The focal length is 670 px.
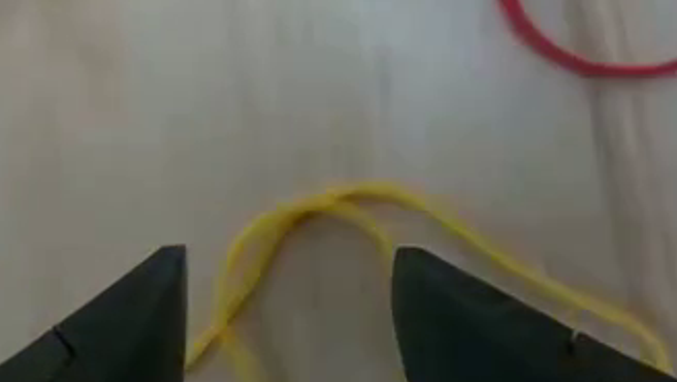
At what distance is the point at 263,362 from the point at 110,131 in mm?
50

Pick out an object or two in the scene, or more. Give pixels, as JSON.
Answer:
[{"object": "yellow band", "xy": [294, 219]}]

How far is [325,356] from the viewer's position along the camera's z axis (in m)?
0.121

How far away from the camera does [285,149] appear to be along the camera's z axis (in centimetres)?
11.9

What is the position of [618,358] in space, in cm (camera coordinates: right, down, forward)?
(2.8, 1.7, 7.5)

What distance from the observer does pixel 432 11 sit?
119 millimetres

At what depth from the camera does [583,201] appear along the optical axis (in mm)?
122

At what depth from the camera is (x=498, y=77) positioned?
0.120 meters

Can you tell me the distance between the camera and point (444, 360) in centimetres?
9.0

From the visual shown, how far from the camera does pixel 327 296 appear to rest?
0.120 meters

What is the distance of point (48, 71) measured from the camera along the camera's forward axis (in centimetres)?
11.5

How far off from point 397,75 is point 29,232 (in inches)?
2.85

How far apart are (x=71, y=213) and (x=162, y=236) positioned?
17mm

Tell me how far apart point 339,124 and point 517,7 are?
0.036 m

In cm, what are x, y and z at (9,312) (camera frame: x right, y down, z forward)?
(-6.1, 2.3, 11.7)
